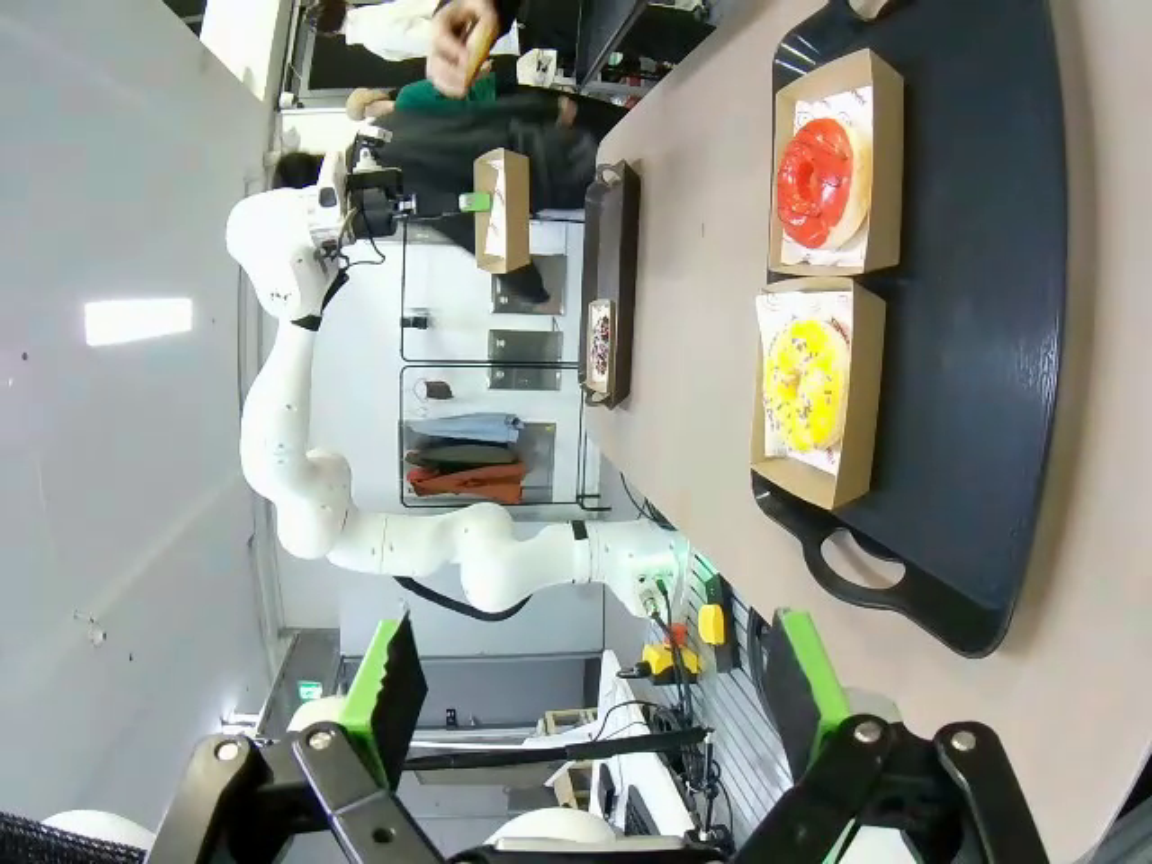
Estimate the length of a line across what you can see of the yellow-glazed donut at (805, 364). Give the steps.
Physical size: about 9.0 cm
Edge pixels: (806, 319), (806, 450)
Size in the image = 450 - 319 = 131 px
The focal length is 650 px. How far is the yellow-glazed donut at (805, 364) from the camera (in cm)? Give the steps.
Distance = focal length * physical size / size in the image = 650 * 9.0 / 131 = 44.7 cm
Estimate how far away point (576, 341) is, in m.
4.488
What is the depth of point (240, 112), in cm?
315.1
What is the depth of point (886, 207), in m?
0.350
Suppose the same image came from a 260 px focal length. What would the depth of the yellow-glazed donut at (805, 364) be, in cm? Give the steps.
Distance = focal length * physical size / size in the image = 260 * 9.0 / 131 = 17.9 cm
